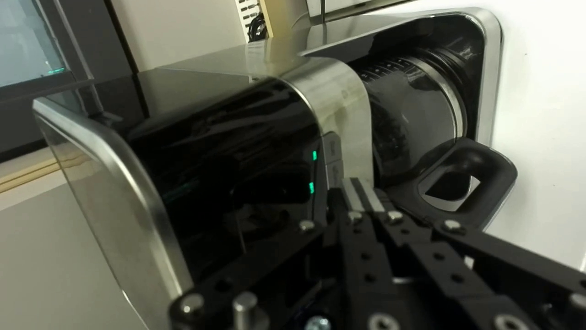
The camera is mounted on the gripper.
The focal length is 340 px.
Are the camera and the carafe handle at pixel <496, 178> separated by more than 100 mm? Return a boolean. true
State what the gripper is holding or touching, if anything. Possibly touching the coffee maker's front; contact is unclear
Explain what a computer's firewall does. A firewall monitors network traffic and blocks connections that its security rules don't allow.
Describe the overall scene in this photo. A coffee maker with glossy black and silver surfaces appears tilted in the view, with a glass carafe sitting in it and two small green lights glowing on its front. A black mechanical gripper reaches in from the bottom edge. Pale surfaces surround the machine, and part of a dark-framed window or screen shows at the upper left.
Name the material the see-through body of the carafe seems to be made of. Clear glass
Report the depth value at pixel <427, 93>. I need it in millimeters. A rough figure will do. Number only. 301
